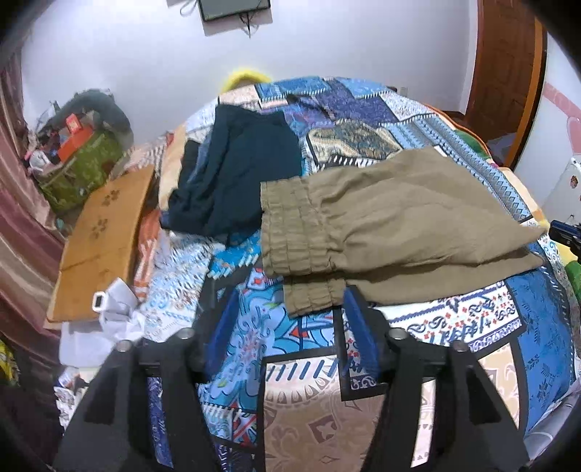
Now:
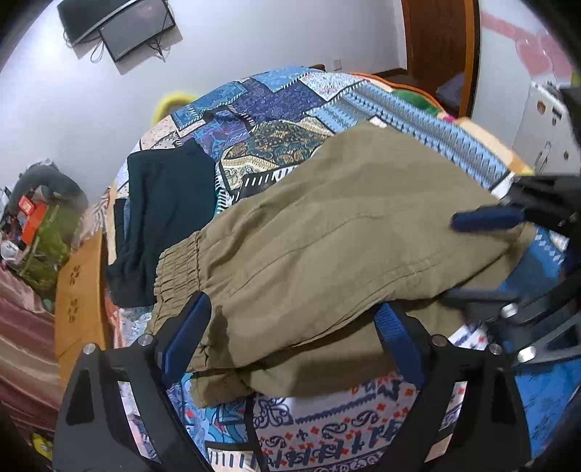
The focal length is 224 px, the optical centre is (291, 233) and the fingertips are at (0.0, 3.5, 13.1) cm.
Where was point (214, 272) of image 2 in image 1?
[324, 205]
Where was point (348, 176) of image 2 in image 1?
[422, 176]
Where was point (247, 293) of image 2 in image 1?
[372, 220]
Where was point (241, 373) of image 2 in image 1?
[349, 280]
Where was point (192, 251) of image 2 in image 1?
[298, 187]
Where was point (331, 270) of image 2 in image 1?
[426, 226]
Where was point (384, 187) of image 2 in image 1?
[448, 191]
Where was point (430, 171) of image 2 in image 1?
[479, 194]
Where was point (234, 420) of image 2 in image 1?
[321, 325]
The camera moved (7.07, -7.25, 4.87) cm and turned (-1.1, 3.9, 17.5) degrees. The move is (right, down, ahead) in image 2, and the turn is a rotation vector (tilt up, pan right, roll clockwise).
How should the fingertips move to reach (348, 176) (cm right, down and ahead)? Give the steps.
In image 1: (422, 176)
Lens distortion: too large to triangulate
Estimated depth ≈ 21.4 cm
Right of the camera ≈ 5.7 cm
Down from the camera ≈ -5.7 cm
From the fingertips = (right, down, depth) − fingertips = (5.7, -5.7, 21.4) − (0.0, 3.5, 13.1) = (5.7, -9.2, 8.3) cm
Between the fingers? no
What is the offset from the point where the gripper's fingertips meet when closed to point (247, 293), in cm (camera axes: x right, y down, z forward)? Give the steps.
In image 1: (372, 220)
Lens distortion: small
Corrected for the turn = (372, 220) rotated by (1.1, -3.9, -17.5) degrees = (347, 195)
Disparity in x = 347 − 247 = 100 px
Pixels from centre = 347 − 291 = 56 px
Depth = (focal length × move right − pixels from centre × move ahead) ÷ disparity = (224 × 7.07 − 56 × 4.87) ÷ 100 = (1583.68 − 272.72) ÷ 100 = 1310.96 ÷ 100 = 13.1 cm
Right of the camera ≈ -2.7 cm
Down from the camera ≈ 3.7 cm
From the fingertips = (right, down, depth) − fingertips = (-2.7, 3.7, 13.1) − (0.0, 3.5, 13.1) = (-2.7, 0.2, 0.0) cm
Between the fingers? maybe
